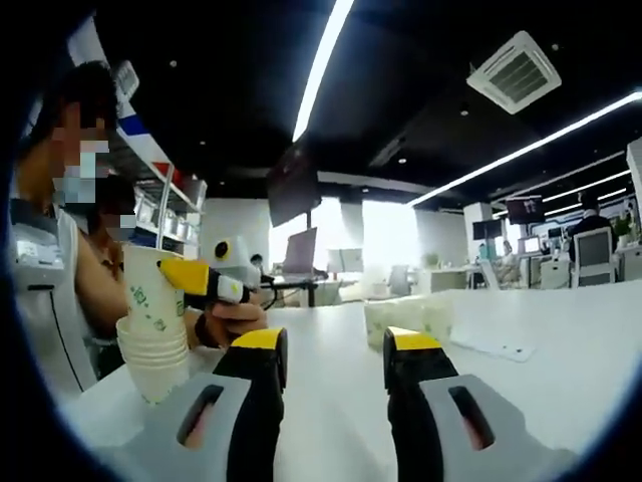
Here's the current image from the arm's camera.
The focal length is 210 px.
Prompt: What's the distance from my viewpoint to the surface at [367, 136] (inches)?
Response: 123.4 inches.

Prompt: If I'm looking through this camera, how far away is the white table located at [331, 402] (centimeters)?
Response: The white table located at [331, 402] sits about 19.5 centimeters away.

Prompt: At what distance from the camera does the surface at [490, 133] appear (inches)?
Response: The surface at [490, 133] sits about 96.1 inches away.

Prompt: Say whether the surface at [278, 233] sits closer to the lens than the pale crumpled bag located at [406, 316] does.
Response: No

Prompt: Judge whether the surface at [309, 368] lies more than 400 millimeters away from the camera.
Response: No

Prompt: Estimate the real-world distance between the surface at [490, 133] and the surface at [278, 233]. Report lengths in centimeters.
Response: Roughly 468.0 centimeters in a straight line.

